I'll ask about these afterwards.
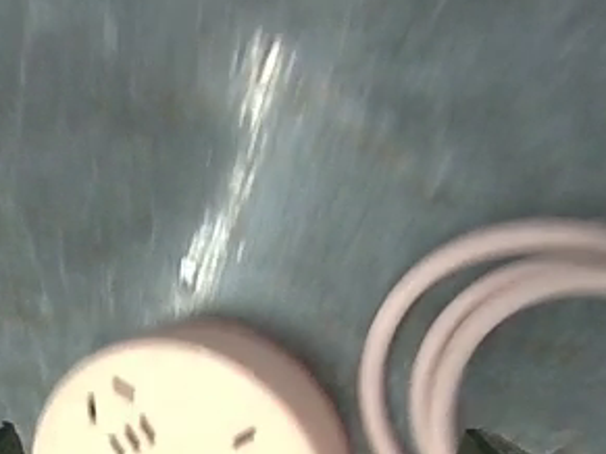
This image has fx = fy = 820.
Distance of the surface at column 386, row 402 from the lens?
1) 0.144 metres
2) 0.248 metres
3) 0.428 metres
2
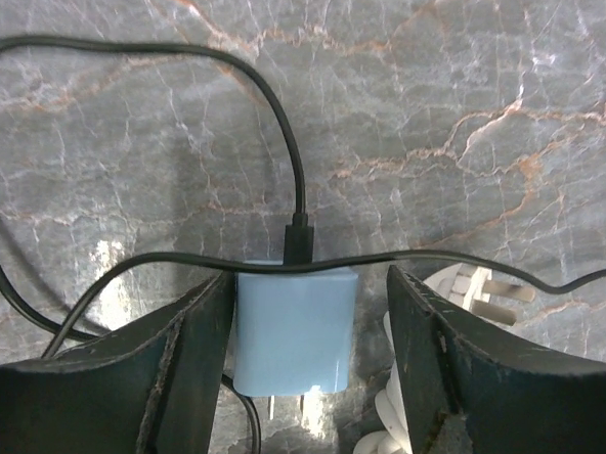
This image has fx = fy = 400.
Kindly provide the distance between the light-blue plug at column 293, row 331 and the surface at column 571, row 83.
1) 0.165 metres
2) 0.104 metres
1
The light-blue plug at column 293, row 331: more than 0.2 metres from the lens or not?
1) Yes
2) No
2
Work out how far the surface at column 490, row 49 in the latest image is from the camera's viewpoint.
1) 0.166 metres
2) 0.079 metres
1
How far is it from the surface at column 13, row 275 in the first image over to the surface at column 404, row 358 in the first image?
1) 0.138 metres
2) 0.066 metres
1
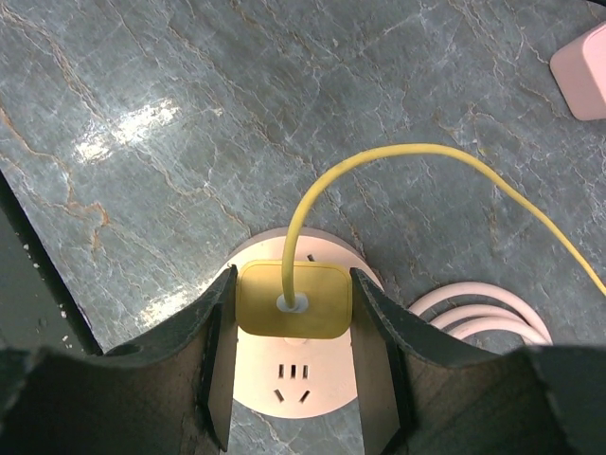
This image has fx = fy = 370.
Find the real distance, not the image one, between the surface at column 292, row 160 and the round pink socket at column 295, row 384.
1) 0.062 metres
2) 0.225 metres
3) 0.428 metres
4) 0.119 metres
4
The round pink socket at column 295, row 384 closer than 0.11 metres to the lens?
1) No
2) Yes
1
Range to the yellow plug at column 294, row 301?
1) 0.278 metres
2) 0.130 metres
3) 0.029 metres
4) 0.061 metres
2
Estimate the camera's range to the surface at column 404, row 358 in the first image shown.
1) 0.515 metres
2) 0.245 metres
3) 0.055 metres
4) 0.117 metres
2
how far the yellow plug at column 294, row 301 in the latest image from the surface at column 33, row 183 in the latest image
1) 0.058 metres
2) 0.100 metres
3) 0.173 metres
3
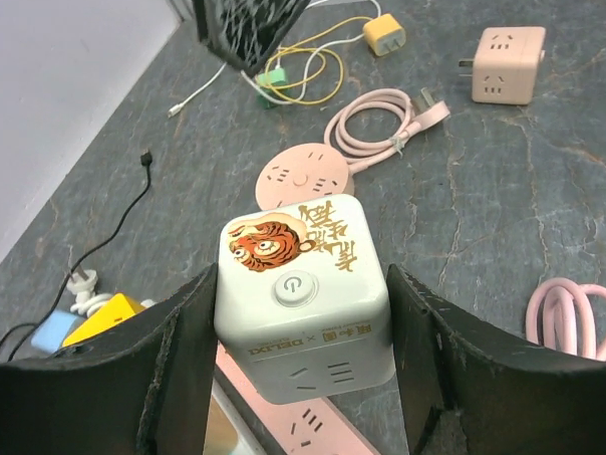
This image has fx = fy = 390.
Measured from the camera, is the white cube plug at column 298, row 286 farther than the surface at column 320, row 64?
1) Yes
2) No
2
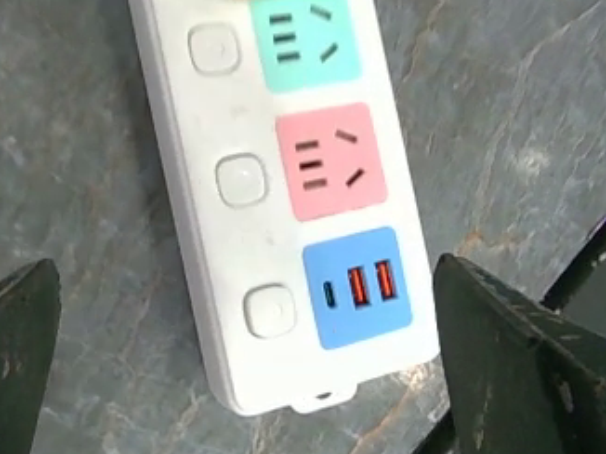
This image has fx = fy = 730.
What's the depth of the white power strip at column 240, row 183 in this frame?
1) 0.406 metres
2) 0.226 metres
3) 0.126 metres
2
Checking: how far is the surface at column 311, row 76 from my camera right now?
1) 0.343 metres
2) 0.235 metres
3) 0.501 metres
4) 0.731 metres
2
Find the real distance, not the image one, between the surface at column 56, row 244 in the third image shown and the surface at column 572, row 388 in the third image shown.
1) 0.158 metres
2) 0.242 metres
2
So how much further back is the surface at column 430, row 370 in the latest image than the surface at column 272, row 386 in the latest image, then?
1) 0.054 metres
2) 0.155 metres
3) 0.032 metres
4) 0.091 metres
1
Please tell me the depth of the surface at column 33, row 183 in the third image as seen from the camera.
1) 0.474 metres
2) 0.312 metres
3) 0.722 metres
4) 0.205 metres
4
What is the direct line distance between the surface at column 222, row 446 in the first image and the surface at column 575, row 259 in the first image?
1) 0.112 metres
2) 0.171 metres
1
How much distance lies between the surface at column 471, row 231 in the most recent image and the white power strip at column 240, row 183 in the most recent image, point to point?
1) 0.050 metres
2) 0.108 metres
2
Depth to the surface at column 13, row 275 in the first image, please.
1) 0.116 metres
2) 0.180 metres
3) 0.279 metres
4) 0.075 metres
3
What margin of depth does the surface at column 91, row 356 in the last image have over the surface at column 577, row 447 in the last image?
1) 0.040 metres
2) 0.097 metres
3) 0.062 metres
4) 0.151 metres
4
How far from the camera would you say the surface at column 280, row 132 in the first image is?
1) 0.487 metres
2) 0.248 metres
2
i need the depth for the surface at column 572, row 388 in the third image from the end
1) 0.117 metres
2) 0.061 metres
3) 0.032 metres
3
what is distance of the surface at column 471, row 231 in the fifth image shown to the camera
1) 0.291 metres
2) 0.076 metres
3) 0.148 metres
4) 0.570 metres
1
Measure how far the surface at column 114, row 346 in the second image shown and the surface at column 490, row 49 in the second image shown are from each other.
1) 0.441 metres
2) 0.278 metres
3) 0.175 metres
3
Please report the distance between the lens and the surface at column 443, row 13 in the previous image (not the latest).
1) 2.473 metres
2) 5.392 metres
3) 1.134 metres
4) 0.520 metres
4
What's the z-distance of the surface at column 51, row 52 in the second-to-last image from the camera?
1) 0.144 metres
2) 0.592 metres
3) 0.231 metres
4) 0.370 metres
2
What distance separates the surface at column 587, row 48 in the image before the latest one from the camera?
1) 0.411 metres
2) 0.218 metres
1
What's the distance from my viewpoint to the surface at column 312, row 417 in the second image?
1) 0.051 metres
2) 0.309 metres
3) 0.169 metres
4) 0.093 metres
3
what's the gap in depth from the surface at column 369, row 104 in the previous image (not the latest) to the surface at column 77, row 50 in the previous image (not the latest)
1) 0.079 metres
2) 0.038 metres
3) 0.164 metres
3
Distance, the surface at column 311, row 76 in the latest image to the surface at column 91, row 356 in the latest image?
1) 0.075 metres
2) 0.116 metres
2
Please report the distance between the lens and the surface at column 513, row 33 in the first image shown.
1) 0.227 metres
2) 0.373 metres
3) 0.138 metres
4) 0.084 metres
1
